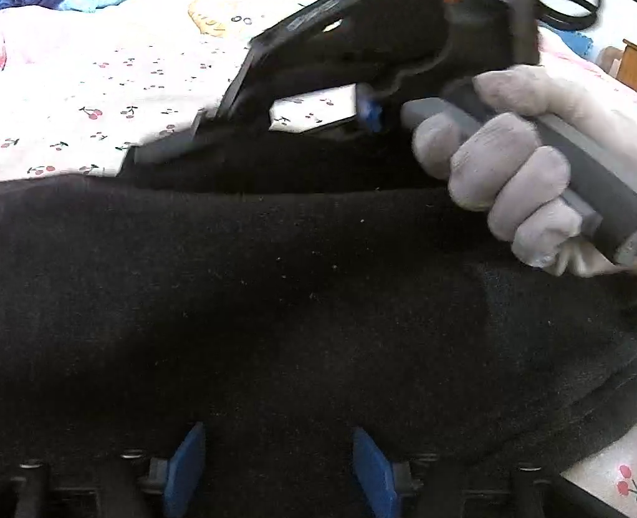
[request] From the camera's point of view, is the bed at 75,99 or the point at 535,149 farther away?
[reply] the bed at 75,99
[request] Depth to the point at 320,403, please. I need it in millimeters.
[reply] 128 mm
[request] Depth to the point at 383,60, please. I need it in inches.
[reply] 6.9 in
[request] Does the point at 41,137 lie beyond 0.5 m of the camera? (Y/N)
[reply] N
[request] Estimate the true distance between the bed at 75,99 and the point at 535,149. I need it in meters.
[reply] 0.316 m
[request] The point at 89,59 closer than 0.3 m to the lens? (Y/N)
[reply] N
